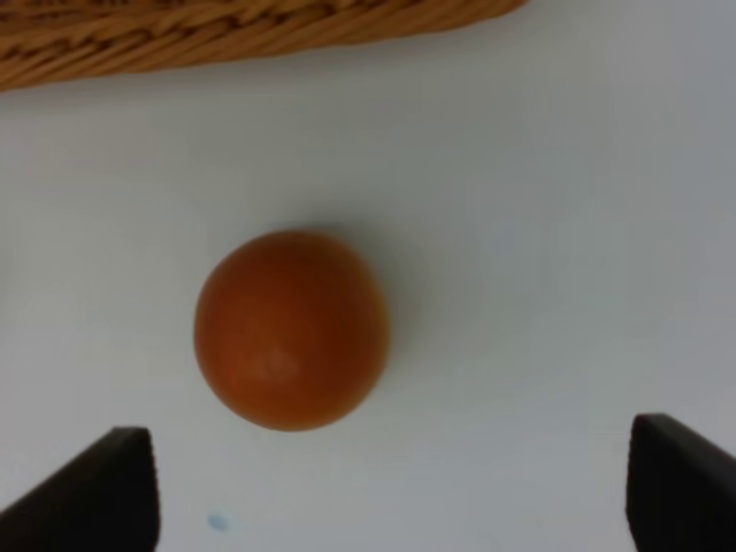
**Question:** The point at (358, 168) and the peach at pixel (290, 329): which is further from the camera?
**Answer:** the point at (358, 168)

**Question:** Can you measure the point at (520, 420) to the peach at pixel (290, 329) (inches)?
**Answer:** about 3.8 inches

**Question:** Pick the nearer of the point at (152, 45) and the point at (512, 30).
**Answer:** the point at (152, 45)

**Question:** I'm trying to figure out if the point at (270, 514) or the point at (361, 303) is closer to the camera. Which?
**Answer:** the point at (361, 303)

